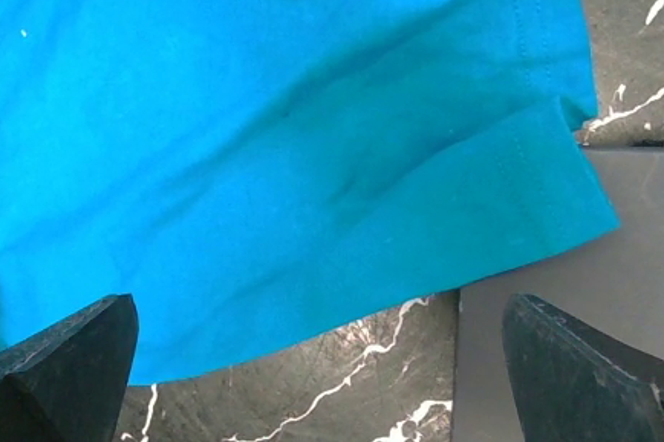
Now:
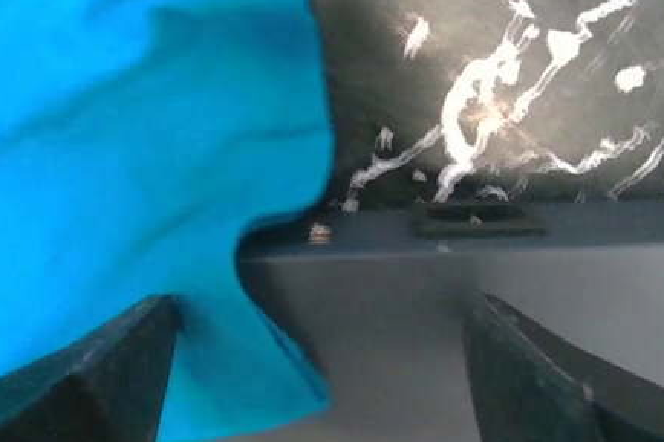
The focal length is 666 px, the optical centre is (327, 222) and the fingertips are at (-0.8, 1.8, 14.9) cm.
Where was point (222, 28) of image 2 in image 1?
out of view
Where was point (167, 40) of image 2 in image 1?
out of view
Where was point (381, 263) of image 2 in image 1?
[631, 157]
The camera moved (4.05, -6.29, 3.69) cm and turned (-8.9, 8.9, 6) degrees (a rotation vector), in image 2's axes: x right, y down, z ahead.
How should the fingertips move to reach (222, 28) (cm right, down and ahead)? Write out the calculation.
Match in image 1: out of view, so can't triangulate
Estimated depth ≈ 16.7 cm
Right of the camera = (x − centre x) × depth ÷ focal length = (222 − 327) × 16.7 ÷ 666 = -2.6 cm
Down from the camera = (y − centre y) × depth ÷ focal length = (28 − 222) × 16.7 ÷ 666 = -4.9 cm
Offset = (right, down, depth) − fingertips = (-2.6, -4.9, 16.7) − (-0.8, 1.8, 14.9) = (-1.8, -6.7, 1.8) cm
Would closing now pinch that exact spot? no
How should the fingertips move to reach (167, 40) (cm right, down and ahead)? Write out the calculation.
Match in image 1: out of view, so can't triangulate
Estimated depth ≈ 16.7 cm
Right of the camera = (x − centre x) × depth ÷ focal length = (167 − 327) × 16.7 ÷ 666 = -4.0 cm
Down from the camera = (y − centre y) × depth ÷ focal length = (40 − 222) × 16.7 ÷ 666 = -4.6 cm
Offset = (right, down, depth) − fingertips = (-4.0, -4.6, 16.7) − (-0.8, 1.8, 14.9) = (-3.2, -6.4, 1.8) cm
Would closing now pinch that exact spot? no
